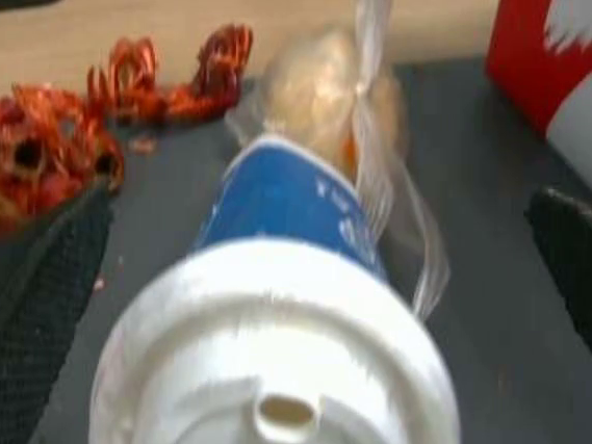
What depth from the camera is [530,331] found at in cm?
25.1

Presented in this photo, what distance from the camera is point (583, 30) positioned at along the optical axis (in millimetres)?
257

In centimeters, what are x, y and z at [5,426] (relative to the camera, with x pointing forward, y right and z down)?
(7.7, -4.5, 2.4)

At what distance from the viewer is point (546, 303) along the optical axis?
0.861 ft

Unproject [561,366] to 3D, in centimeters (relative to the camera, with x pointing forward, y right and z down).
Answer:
(24.2, 12.2, 5.0)

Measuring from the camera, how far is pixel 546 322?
10.06 inches

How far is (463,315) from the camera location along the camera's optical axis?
25.3cm

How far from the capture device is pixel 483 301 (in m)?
0.26

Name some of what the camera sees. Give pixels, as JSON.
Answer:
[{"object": "knotted bag", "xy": [336, 89]}, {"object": "blue cup", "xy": [285, 214]}]

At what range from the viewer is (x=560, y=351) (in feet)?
0.81

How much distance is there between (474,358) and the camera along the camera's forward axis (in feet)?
0.79
